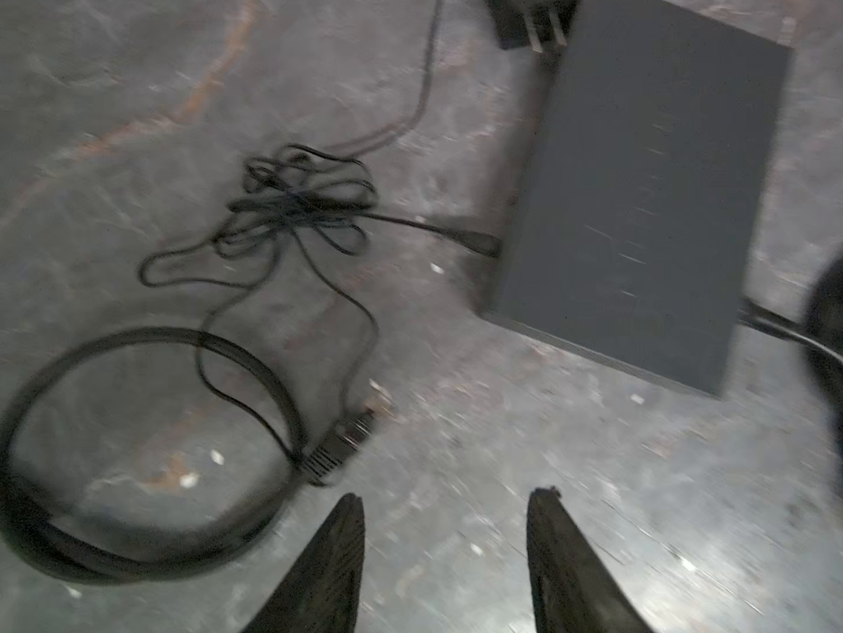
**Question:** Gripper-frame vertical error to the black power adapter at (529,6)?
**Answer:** up by 0.118 m

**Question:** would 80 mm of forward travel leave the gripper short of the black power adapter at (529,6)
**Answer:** yes

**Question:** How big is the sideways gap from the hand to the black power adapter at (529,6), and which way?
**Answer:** right by 0.042 m

